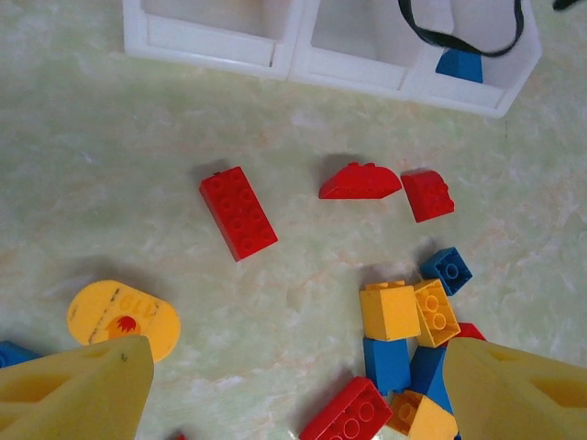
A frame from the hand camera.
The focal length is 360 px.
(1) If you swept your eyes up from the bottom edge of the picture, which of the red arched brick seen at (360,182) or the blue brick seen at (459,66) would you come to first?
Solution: the red arched brick
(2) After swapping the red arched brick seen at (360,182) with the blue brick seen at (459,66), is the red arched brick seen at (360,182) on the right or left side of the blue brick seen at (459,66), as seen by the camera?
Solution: right
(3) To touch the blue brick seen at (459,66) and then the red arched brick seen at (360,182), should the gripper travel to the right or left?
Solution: left
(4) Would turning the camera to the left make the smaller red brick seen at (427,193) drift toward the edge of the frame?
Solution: yes
